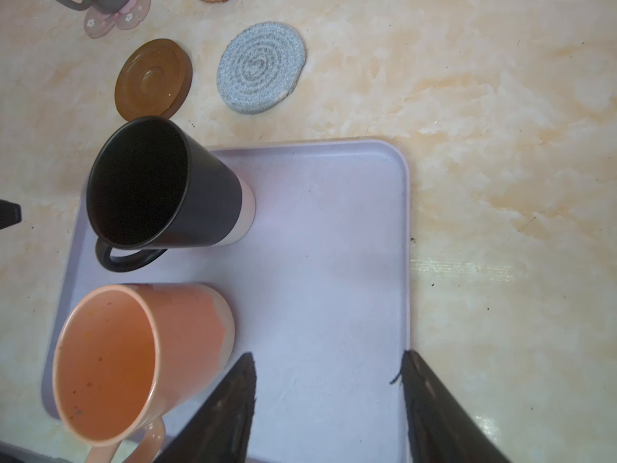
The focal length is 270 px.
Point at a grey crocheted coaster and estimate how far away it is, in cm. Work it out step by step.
Pixel: (262, 62)
Edges: (221, 96), (300, 37)
Span in the image = sqrt((300 - 221)**2 + (96 - 37)**2) = 99 px
True span ~ 10.8 cm
Distance from the camera = focal length * true span / span in the image = 270 * 10.8 / 99 = 29.5 cm
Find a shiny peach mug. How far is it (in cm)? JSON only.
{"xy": [122, 322], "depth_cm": 21.7}
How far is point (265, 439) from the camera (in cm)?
22.8
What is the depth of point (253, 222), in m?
0.269
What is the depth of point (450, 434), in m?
0.060
